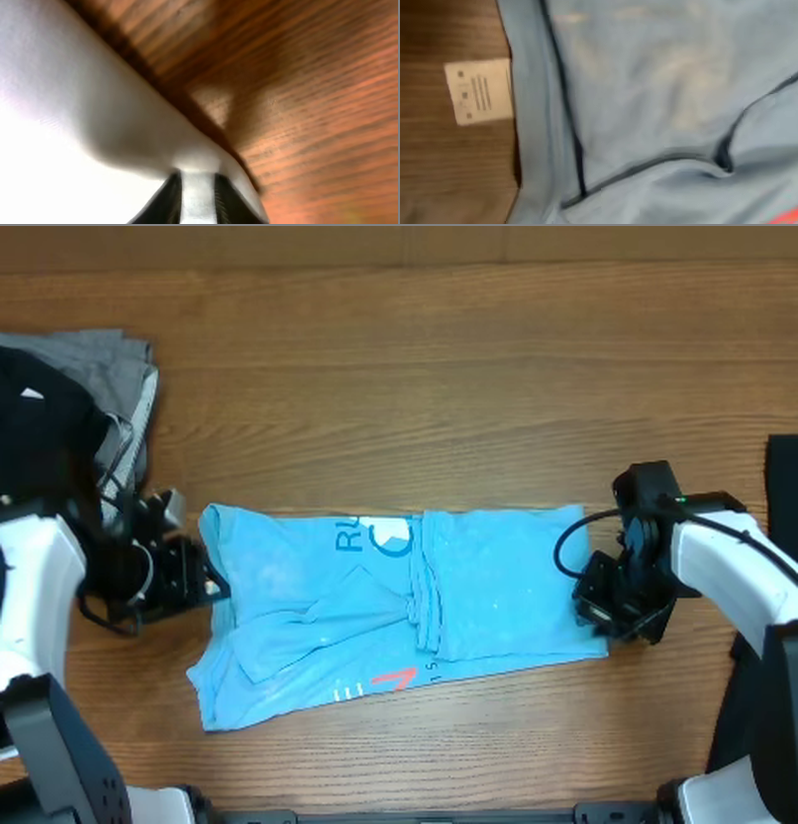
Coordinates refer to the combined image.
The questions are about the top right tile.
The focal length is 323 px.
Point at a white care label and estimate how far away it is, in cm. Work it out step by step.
Position in the image: (478, 92)
Opposite edges: (476, 61), (481, 121)
Size in pixels = sqrt((481 - 476)**2 + (121 - 61)**2) = 60 px
Actual size ~ 2.5 cm
Depth = focal length * actual size / size in pixels = 323 * 2.5 / 60 = 13.5 cm
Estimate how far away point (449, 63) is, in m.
0.123
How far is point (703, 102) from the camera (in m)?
0.187
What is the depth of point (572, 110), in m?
0.153
